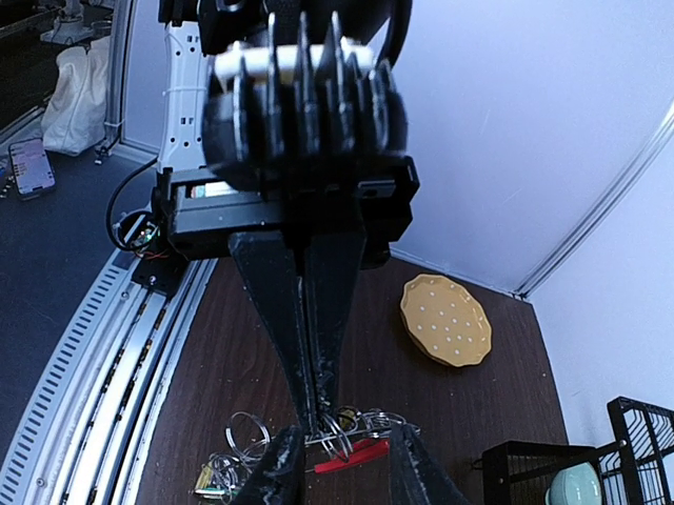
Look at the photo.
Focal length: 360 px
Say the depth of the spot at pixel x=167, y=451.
32.5cm

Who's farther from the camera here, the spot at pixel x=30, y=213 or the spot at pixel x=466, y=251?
the spot at pixel x=466, y=251

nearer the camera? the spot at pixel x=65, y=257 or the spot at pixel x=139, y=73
the spot at pixel x=65, y=257

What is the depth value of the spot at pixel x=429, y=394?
51.2cm

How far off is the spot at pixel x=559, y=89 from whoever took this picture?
50.9cm

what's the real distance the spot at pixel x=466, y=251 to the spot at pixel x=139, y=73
77.5cm

